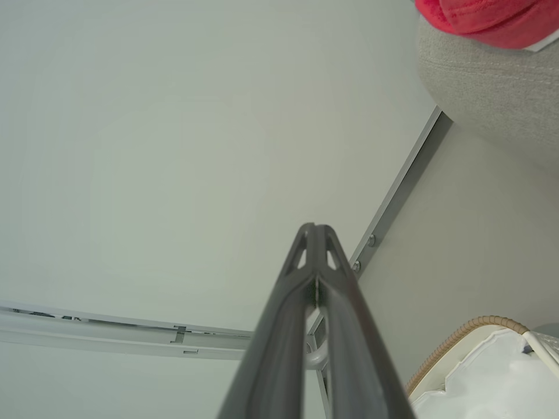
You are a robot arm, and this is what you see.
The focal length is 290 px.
Measured from the camera, the surface at (213, 219) is 69.7 cm away.
The surface at (517, 81) lies at roughly 18.4 cm from the camera.
In the depth comparison of the surface at (471, 170) and the surface at (95, 249), the closer one is the surface at (471, 170).
The distance of the surface at (7, 252) from the surface at (471, 170) is about 103.7 cm.
The distance between the camera and the surface at (186, 181) comes out to 64.2 cm.
The camera depth at the surface at (7, 252) is 67.4 cm.
The image puts the surface at (338, 22) at a depth of 51.4 cm.
Between the surface at (213, 219) and the surface at (186, 181), the distance is 11.1 cm.
